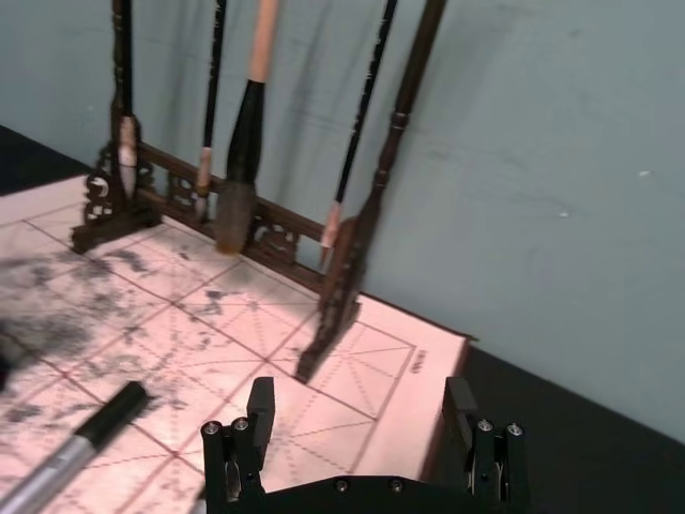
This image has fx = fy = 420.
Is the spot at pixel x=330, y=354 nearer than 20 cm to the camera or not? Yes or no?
no
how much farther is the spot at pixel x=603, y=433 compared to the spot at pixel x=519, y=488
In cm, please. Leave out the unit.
23.7
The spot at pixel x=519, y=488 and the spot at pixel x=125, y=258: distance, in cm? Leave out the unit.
39.4
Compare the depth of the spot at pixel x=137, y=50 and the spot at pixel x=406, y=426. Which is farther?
spot at pixel x=137, y=50
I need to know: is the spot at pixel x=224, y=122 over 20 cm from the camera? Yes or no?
yes
